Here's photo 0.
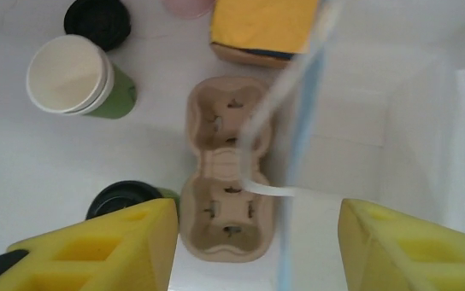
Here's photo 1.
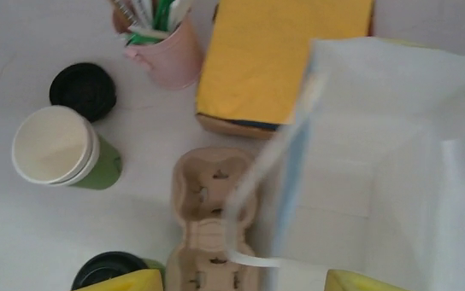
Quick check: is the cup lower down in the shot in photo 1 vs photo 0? yes
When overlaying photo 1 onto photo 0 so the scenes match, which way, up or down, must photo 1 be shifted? up
